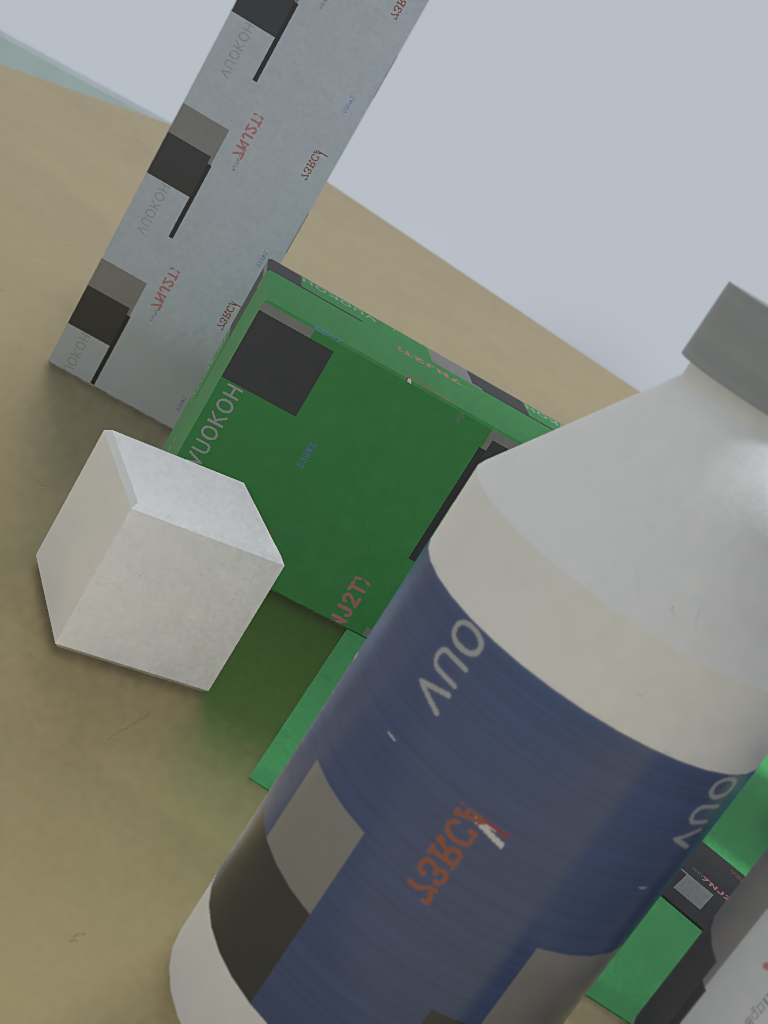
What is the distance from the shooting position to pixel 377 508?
0.41 meters

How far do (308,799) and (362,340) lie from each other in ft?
0.69

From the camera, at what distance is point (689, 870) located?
1.337ft

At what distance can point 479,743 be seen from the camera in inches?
8.15

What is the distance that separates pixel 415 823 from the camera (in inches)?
8.35

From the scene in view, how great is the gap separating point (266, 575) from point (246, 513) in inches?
0.81

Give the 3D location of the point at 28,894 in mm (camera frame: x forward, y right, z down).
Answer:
(245, -62, 67)

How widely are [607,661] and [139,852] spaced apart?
11.7 cm

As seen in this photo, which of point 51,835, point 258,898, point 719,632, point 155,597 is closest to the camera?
point 719,632

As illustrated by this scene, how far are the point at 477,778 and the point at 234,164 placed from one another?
0.31 metres

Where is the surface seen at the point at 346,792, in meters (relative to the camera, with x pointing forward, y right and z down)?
(0.220, -0.006, 0.044)

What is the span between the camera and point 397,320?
0.96 metres

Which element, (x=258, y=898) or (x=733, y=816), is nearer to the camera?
(x=258, y=898)

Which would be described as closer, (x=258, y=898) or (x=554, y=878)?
(x=554, y=878)

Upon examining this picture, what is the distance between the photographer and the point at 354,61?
462mm

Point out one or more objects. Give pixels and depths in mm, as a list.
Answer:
- block (155, 563): 321 mm

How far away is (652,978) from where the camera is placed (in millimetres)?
340

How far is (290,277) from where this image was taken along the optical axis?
1.439 feet
